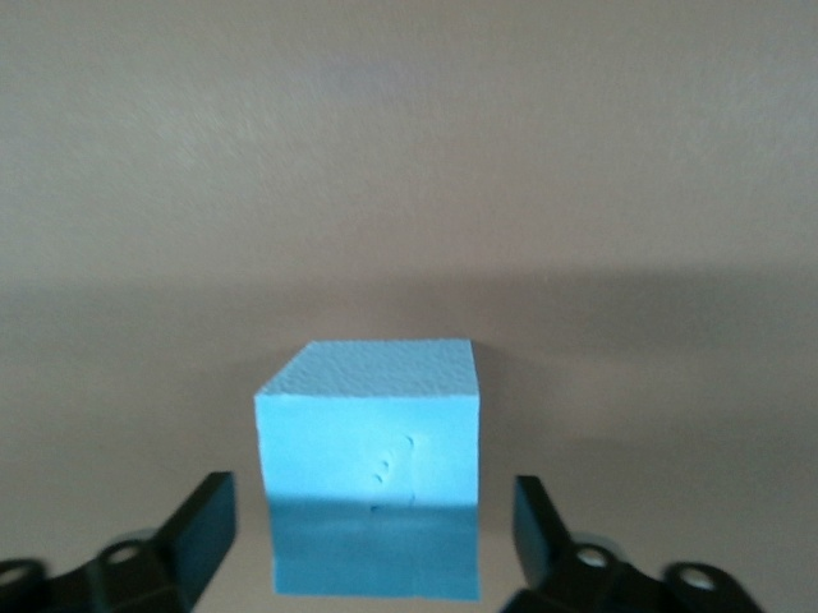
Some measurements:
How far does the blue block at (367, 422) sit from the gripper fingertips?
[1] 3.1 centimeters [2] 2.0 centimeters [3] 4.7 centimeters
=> 3
